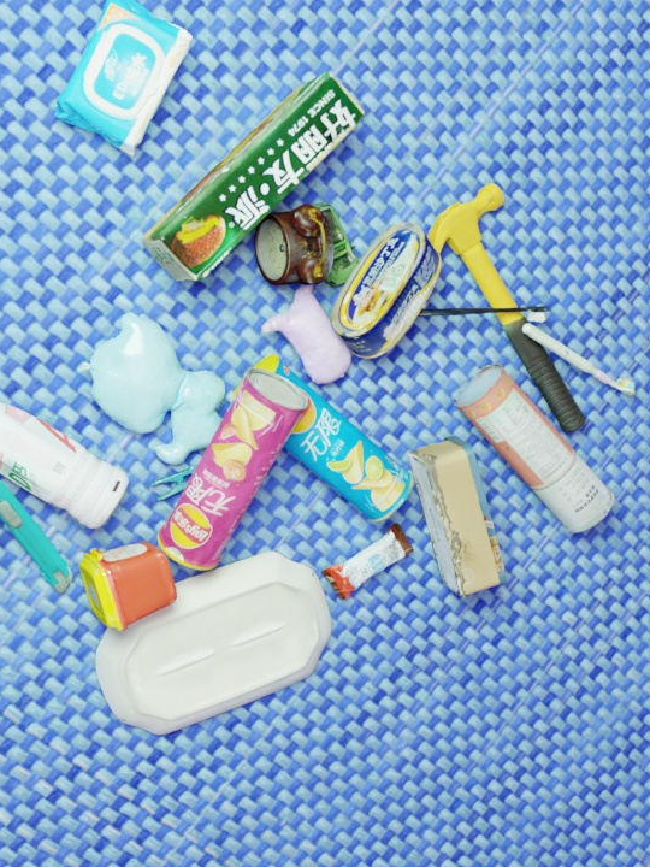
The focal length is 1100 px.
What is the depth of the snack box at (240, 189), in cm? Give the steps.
Opposite edges: (162, 268), (346, 89)
Actual size parallel to the image plane ≈ 25.9 cm
Size in pixels = sqrt((346 - 162)^2 + (268 - 89)^2) = 257 px
Distance from the camera = focal length * actual size / size in pixels = 1100 * 25.9 / 257 = 110.9 cm
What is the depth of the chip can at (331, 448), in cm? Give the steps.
Opposite edges: (253, 366), (402, 503)
Actual size parallel to the image plane ≈ 21.8 cm
Size in pixels = sqrt((402 - 253)^2 + (503 - 366)^2) = 202 px
Distance from the camera = focal length * actual size / size in pixels = 1100 * 21.8 / 202 = 118.7 cm
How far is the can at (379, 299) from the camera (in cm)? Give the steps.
Opposite edges: (425, 235), (348, 348)
Actual size parallel to the image plane ≈ 14.7 cm
Size in pixels = sqrt((425 - 348)^2 + (348 - 235)^2) = 137 px
Distance from the camera = focal length * actual size / size in pixels = 1100 * 14.7 / 137 = 118.0 cm
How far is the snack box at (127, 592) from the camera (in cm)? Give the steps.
Opposite edges: (86, 594), (171, 571)
Actual size parallel to the image plane ≈ 9.2 cm
Size in pixels = sqrt((171 - 86)^2 + (594 - 571)^2) = 88 px
Distance from the camera = focal length * actual size / size in pixels = 1100 * 9.2 / 88 = 115.0 cm
